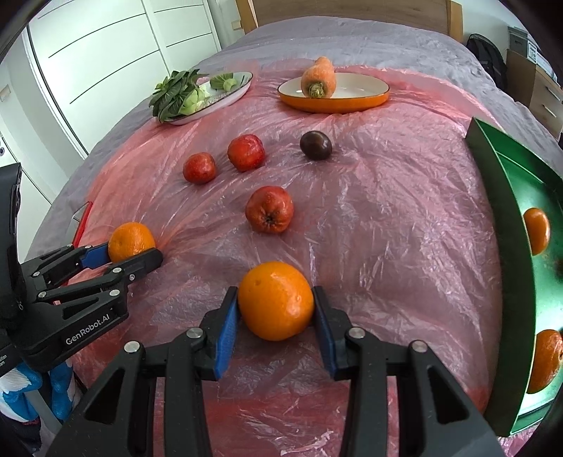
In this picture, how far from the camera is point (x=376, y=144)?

0.165 m

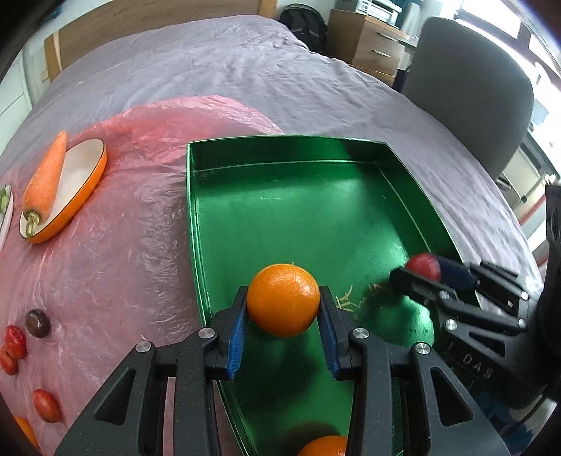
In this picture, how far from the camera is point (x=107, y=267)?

0.121 m

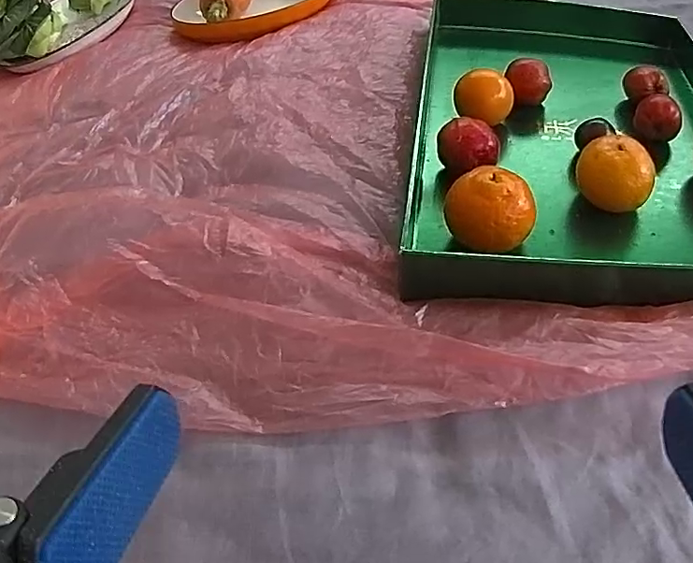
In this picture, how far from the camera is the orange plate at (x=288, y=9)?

0.480 m

